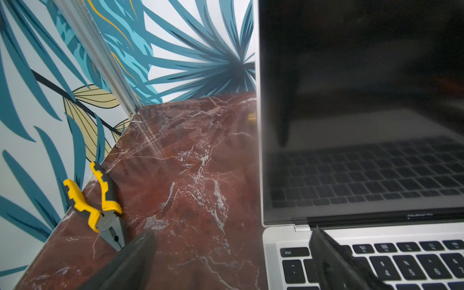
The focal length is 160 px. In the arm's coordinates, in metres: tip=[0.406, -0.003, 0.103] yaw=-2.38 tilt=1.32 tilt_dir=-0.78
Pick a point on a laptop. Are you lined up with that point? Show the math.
Laptop: pixel (376, 238)
Spot straight below the gripper: (242, 275)
Error right in the picture ≈ 0.130 m
Error up in the picture ≈ 0.022 m
Picture right, in the arm's axes = (cos(yaw), sin(yaw)) = (cos(-2.38), sin(-2.38)) = (-0.724, -0.690)
Picture up, in the arm's axes = (-sin(yaw), cos(yaw)) = (0.690, -0.724)
Move = error right · picture right + error up · picture up = 0.130 · (-0.724, -0.690) + 0.022 · (0.690, -0.724) = (-0.079, -0.106) m
Goal = tip + move = (0.406, -0.003) + (-0.079, -0.106) = (0.327, -0.109) m
Distance to move = √((-0.079)² + (-0.106)²) = 0.132 m
Lined up (within 0.02 m)? 0.132 ≥ 0.02, so no
